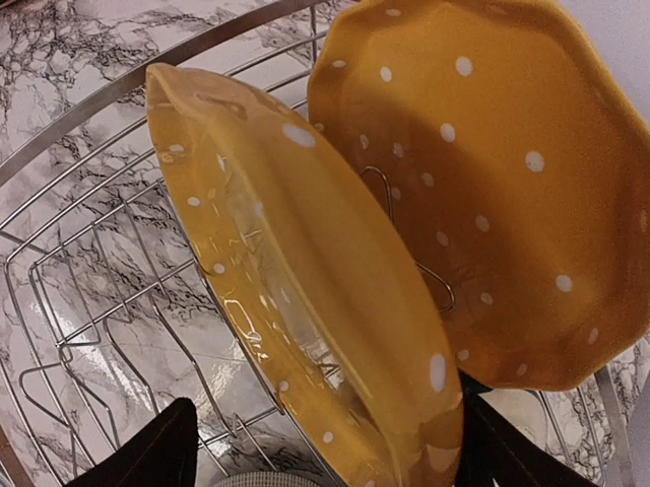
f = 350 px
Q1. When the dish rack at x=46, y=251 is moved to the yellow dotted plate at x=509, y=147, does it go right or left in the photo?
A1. right

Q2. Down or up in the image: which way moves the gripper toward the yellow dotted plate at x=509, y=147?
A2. up

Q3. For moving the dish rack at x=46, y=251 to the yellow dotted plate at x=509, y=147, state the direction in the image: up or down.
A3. up

